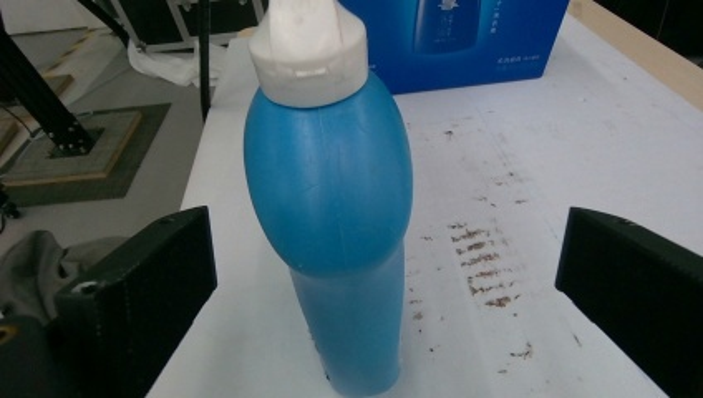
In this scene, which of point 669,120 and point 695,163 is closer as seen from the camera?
point 695,163

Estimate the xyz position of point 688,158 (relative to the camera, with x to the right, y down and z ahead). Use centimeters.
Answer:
(29.4, -3.5, 31.1)

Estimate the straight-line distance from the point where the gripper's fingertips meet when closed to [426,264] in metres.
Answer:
0.161

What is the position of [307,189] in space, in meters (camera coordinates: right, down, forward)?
(-0.011, -0.002, 0.095)

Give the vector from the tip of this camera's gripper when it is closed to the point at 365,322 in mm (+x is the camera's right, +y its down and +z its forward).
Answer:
(-4, 38, 18)

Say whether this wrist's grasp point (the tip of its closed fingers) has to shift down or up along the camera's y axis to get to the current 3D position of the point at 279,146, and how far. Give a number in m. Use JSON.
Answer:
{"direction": "up", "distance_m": 0.021}

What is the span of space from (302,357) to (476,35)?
0.342 metres

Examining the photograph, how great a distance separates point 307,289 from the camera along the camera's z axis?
0.115 m

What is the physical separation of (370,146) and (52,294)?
1.340 ft

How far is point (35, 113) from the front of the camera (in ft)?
4.344

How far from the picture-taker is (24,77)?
123.9cm

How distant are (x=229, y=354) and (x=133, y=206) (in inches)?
48.83

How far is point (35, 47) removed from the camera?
2272 mm

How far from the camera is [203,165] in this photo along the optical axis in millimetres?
359

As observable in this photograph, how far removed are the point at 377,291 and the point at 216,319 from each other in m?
0.171

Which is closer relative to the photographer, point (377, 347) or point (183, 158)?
point (377, 347)

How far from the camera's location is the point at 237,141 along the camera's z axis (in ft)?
1.245

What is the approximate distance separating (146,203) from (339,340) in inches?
52.52

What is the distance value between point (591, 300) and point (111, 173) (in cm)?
163.8

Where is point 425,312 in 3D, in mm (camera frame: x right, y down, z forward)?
(49, 75, 237)

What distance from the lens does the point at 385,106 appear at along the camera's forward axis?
0.341 ft

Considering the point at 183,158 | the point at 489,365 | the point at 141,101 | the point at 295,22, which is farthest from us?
the point at 141,101

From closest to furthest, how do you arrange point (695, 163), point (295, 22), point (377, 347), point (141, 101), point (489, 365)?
point (295, 22) → point (377, 347) → point (489, 365) → point (695, 163) → point (141, 101)

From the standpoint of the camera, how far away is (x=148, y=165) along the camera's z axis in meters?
1.402

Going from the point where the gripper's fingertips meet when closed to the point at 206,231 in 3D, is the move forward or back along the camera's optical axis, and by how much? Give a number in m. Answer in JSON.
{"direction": "back", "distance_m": 0.024}

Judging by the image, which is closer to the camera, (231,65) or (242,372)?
(242,372)

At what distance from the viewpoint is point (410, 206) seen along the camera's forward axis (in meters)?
0.107
